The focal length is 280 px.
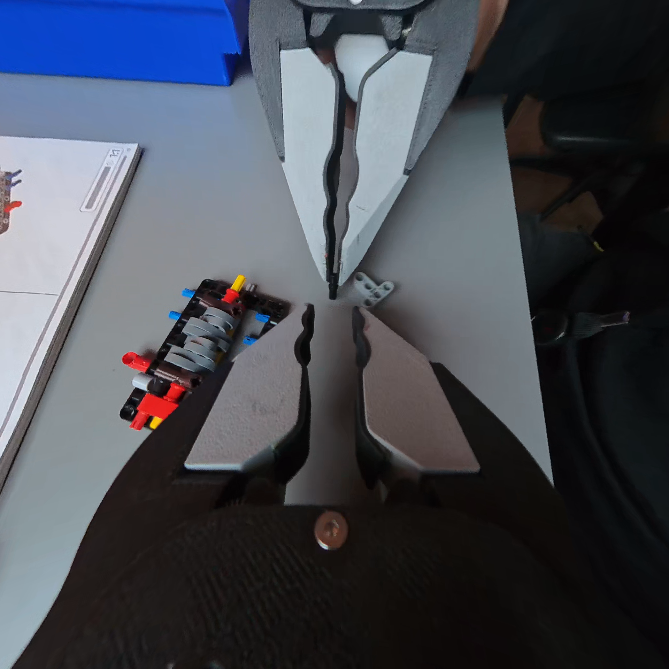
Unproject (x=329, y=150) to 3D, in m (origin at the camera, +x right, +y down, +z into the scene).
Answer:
(-0.002, -0.085, 0.130)

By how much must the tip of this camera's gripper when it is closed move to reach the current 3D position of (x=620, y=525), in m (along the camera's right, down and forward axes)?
(0.185, 0.139, 0.029)

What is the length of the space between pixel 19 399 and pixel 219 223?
0.490 feet

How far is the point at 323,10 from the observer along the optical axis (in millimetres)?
109

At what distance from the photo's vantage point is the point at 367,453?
0.07 metres

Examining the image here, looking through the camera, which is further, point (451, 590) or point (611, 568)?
point (611, 568)

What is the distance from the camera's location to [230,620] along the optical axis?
0.132 feet

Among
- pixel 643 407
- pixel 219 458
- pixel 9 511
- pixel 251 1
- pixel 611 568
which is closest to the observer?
pixel 219 458

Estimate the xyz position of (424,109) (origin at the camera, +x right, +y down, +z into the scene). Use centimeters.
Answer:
(3.7, -9.3, 11.6)

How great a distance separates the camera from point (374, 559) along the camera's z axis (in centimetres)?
4.6

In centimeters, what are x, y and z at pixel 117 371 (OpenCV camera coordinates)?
(-12.4, 2.1, 16.0)

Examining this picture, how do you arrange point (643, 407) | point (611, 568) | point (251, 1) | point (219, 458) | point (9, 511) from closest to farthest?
point (219, 458), point (251, 1), point (9, 511), point (643, 407), point (611, 568)

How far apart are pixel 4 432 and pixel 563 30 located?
414 mm

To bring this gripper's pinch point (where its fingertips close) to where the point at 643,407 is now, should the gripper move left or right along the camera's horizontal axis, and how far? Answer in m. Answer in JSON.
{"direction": "right", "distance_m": 0.186}

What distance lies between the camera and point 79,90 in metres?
0.24

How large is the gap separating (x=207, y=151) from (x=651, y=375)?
1.120 ft

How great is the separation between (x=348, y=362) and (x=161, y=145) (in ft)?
0.75

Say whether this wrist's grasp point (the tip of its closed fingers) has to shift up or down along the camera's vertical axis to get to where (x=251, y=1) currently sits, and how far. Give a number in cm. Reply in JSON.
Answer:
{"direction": "up", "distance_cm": 12.0}

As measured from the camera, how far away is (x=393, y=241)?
0.19 meters

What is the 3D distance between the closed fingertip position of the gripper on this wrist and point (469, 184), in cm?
15.5

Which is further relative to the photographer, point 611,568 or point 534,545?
point 611,568

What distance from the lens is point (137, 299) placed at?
17.6cm

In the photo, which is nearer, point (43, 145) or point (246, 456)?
point (246, 456)

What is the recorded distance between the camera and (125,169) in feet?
0.68

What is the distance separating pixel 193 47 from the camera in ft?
0.73

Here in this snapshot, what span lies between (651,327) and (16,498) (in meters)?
0.37

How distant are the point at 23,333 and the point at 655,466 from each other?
0.37 meters
